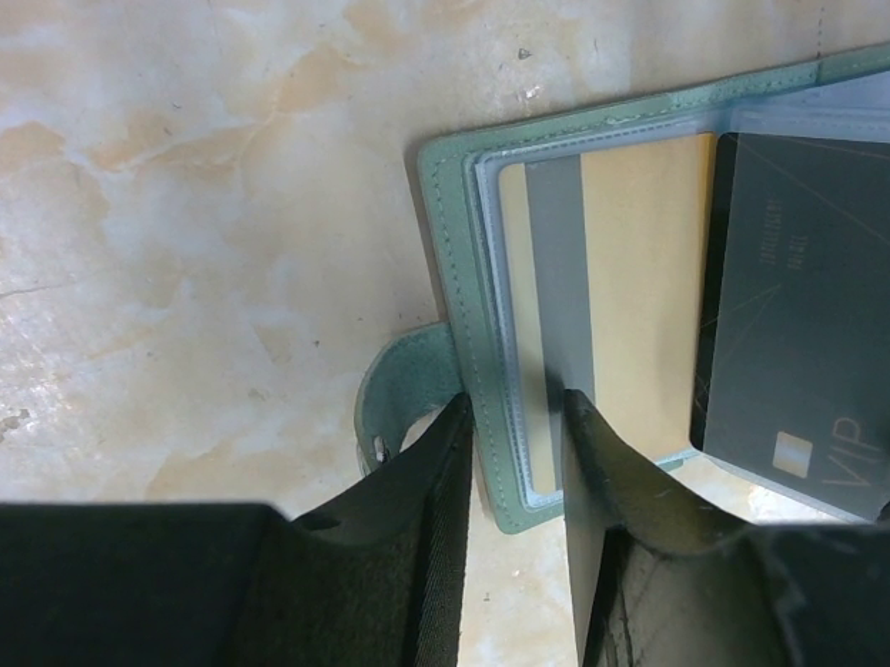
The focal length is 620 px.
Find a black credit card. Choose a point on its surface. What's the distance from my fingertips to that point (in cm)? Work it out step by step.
Where the fingertips would meet: pixel (520, 405), depth ≈ 14.9 cm
Black credit card: pixel (852, 221), depth ≈ 13.2 cm
Ahead = object depth − fingertip depth = 13.2 − 14.9 = -1.7 cm
Right of the fingertips ≈ 7.1 cm
Down from the fingertips ≈ -4.2 cm
Distance = √(ahead² + right² + down²) = √((-1.7)² + 7.1² + (-4.2)²) = 8.4 cm
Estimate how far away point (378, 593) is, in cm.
5.0
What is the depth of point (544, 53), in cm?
12.9
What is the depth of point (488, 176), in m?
0.13
